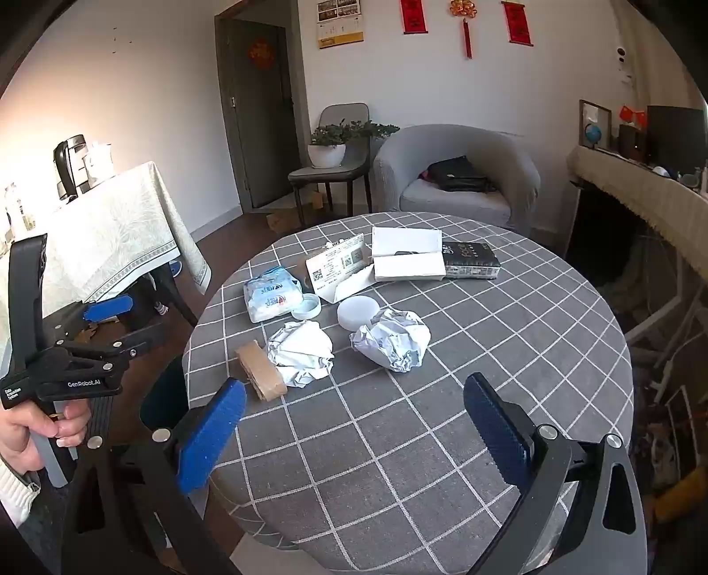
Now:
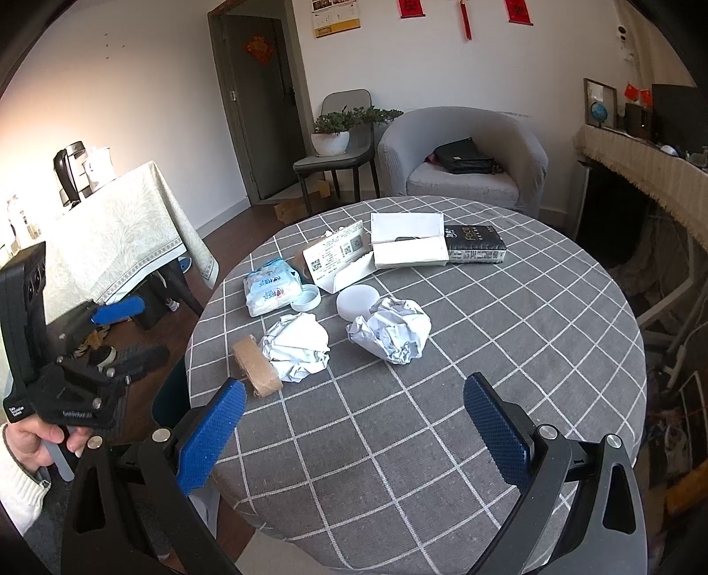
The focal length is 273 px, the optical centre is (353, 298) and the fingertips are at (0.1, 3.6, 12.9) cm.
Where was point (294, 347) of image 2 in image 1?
[300, 353]
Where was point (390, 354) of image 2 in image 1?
[393, 362]
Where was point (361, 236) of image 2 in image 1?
[361, 249]
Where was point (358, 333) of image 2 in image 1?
[362, 341]
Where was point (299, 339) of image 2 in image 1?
[304, 345]
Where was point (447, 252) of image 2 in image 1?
[444, 267]
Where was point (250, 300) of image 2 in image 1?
[252, 306]
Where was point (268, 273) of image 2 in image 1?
[270, 280]
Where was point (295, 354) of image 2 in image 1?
[301, 360]
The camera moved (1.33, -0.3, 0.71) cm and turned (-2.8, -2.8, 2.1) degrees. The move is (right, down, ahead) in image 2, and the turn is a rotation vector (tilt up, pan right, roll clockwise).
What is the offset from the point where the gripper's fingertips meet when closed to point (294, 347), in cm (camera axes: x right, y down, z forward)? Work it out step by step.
In image 1: (300, 353)
Lens distortion: small
Corrected for the turn = (300, 353) rotated by (2.8, 2.8, -2.1) degrees = (316, 340)
Disparity in x = 316 − 294 = 22 px
Pixels from centre = 316 − 353 = -37 px
Depth = (focal length × move right − pixels from centre × move ahead) ÷ disparity = (273 × 1.33 − (-37) × 0.71) ÷ 22 = (363.09 − (-26.27)) ÷ 22 = 389.36 ÷ 22 = 17.7 cm
Right of the camera = (x − centre x) × depth ÷ focal length = (294 − 353) × 17.7 ÷ 273 = -3.8 cm
Down from the camera = (y − centre y) × depth ÷ focal length = (347 − 298) × 17.7 ÷ 273 = 3.2 cm
From the fingertips = (right, down, depth) − fingertips = (-3.8, 3.2, 17.7) − (0.1, 3.6, 12.9) = (-3.9, -0.4, 4.8) cm
Between the fingers? no
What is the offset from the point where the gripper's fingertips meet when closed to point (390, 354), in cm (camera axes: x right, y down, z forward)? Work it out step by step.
In image 1: (393, 362)
Lens distortion: small
Corrected for the turn = (393, 362) rotated by (2.8, 2.8, -2.1) degrees = (408, 347)
Disparity in x = 408 − 390 = 18 px
Pixels from centre = 408 − 353 = 55 px
Depth = (focal length × move right − pixels from centre × move ahead) ÷ disparity = (273 × 1.33 − 55 × 0.71) ÷ 18 = (363.09 − 39.05) ÷ 18 = 324.04 ÷ 18 = 18.0 cm
Right of the camera = (x − centre x) × depth ÷ focal length = (390 − 353) × 18.0 ÷ 273 = 2.4 cm
Down from the camera = (y − centre y) × depth ÷ focal length = (354 − 298) × 18.0 ÷ 273 = 3.7 cm
From the fingertips = (right, down, depth) − fingertips = (2.4, 3.7, 18.0) − (0.1, 3.6, 12.9) = (2.3, 0.1, 5.1) cm
Between the fingers? no
